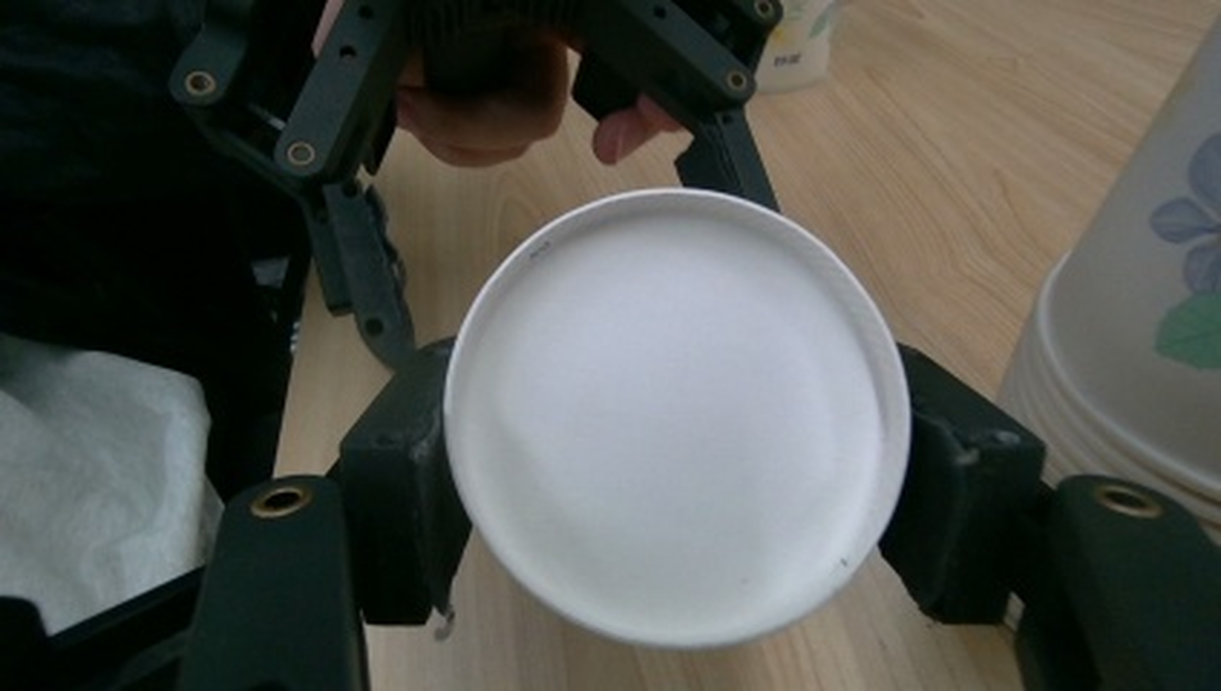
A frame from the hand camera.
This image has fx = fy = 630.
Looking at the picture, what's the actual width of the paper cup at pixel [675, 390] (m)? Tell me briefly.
Approximately 0.056 m.

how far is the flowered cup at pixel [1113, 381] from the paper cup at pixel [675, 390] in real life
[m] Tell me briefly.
Roughly 0.080 m in a straight line.

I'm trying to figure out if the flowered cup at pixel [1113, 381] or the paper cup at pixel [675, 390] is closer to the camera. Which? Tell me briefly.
The paper cup, by the look of it.

